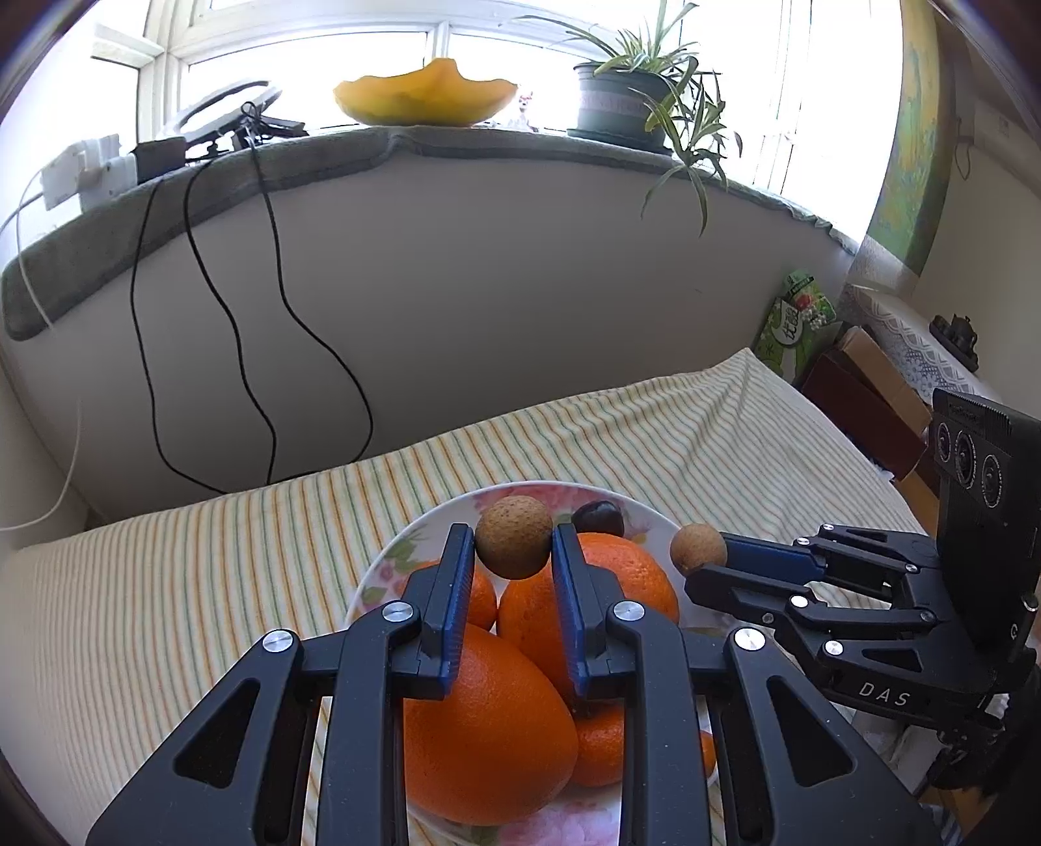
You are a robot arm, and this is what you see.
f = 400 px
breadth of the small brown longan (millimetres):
23
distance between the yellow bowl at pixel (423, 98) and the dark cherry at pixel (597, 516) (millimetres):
340
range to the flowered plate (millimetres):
178
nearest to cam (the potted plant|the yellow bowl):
yellow bowl
